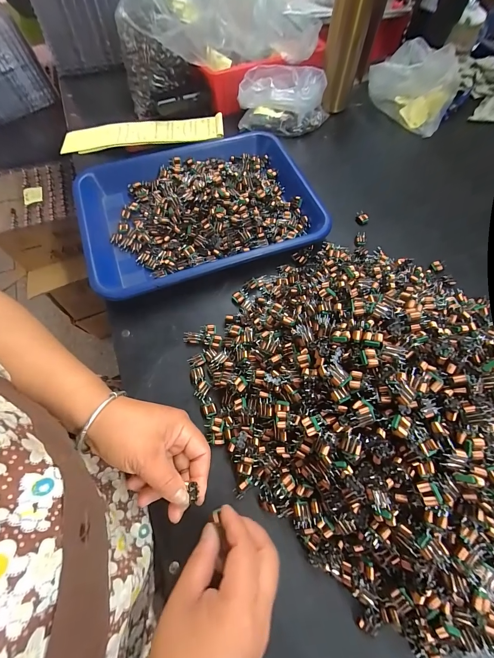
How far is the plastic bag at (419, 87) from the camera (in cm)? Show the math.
Opposite edges: (419, 37), (419, 136)
Real size ≈ 18.4 cm
Size in the image = 136 - 37 = 99 px
Focal length ≈ 280 px
Depth = focal length * real size / size in the image = 280 * 18.4 / 99 = 52.0 cm
